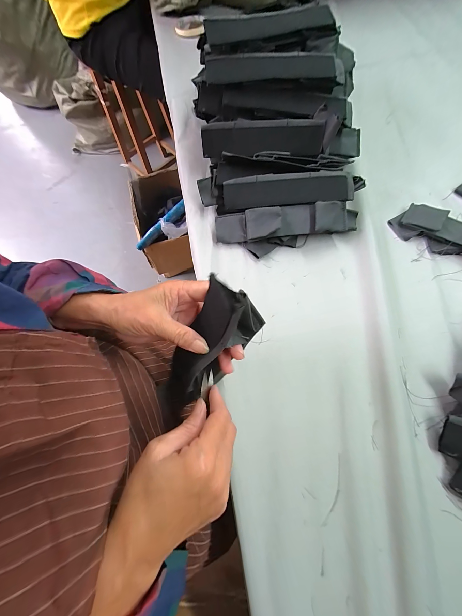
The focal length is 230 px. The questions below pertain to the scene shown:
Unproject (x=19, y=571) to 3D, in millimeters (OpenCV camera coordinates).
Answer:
(-107, 134, 118)

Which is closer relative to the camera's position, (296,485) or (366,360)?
(296,485)

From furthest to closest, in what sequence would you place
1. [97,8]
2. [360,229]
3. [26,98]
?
[26,98] → [97,8] → [360,229]

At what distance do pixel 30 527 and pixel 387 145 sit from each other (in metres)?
0.66

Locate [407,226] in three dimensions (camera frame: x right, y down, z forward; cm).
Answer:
(27.8, -12.9, 36.7)

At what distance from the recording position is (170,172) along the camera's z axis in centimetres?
110.7

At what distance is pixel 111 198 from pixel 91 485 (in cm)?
156.8

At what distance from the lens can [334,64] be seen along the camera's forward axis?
1.116 feet

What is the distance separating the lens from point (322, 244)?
0.37 metres

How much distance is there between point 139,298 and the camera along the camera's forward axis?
0.732ft

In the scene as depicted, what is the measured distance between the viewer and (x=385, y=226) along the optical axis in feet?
1.23

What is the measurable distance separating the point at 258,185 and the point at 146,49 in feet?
2.72

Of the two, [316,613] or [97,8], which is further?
[97,8]

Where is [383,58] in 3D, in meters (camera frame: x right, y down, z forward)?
(0.337, -0.551, 0.514)

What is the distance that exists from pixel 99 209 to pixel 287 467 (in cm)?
163.0

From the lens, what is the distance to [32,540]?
0.426 feet

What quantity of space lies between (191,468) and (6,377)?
13.7 cm

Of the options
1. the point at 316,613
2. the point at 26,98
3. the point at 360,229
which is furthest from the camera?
the point at 26,98

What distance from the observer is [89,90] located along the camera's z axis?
4.089 ft

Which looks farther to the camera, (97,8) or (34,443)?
(97,8)

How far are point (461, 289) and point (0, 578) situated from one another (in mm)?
525

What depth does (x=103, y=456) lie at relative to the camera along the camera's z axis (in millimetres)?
177

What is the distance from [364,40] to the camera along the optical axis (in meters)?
0.54
